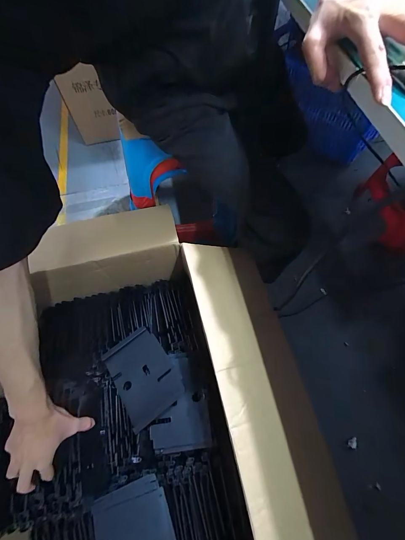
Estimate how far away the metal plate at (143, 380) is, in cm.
55.6
